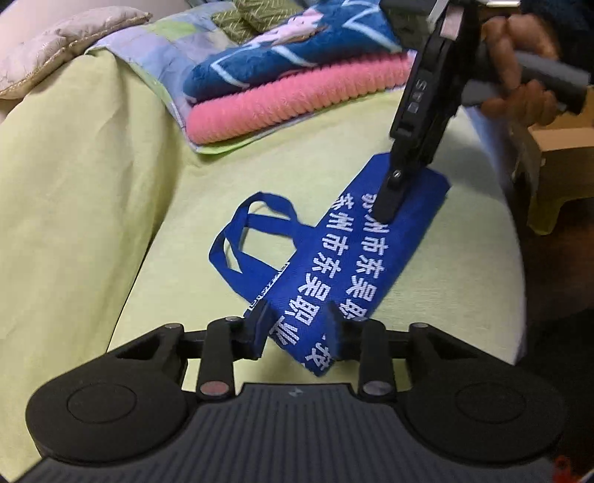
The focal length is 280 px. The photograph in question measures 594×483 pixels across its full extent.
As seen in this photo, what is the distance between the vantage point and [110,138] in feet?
1.29

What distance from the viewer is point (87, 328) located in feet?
1.04

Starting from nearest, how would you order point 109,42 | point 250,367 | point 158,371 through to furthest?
point 158,371
point 250,367
point 109,42

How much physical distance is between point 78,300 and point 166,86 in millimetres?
465

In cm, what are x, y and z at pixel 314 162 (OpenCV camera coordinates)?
(1.9, -10.4, 35.7)

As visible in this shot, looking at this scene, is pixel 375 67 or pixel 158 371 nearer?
pixel 158 371

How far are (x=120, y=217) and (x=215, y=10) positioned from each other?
0.73m

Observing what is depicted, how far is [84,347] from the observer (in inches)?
12.02

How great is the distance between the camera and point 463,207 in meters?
0.22

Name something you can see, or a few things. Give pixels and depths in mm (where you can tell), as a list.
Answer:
- blue shopping bag (356,260): 182 mm
- backrest (74,186): 336 mm
- cardboard box (564,134)
- yellow stool (550,201)
- yellow-green seat cushion (223,167): 533 mm

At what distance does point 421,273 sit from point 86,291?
44.7 centimetres

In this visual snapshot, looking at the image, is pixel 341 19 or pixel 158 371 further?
pixel 341 19

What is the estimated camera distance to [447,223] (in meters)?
0.21

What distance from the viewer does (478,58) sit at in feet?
0.40

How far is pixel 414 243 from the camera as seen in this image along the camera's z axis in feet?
0.62

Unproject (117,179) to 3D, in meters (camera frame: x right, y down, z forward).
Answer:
(-0.322, -0.110, 0.406)

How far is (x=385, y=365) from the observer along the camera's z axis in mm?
70

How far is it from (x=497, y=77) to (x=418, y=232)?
0.418 ft
